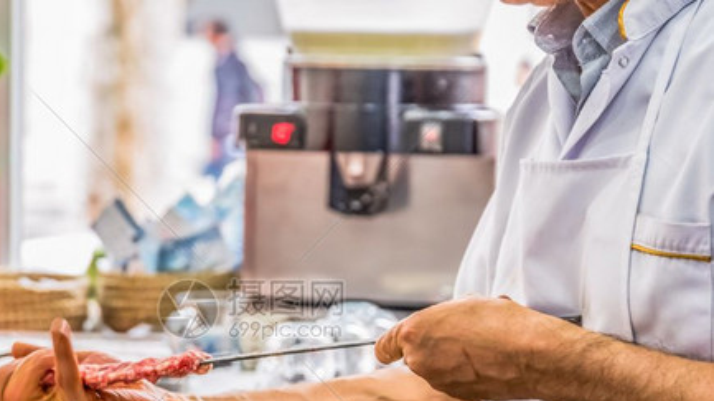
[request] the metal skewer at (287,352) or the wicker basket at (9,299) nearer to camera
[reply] The metal skewer
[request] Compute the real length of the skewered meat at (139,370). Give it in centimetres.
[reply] 13.8 cm
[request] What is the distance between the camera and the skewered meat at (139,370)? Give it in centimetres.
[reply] 159.0 cm
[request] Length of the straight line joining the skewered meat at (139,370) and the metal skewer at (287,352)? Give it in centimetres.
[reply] 13.4 cm
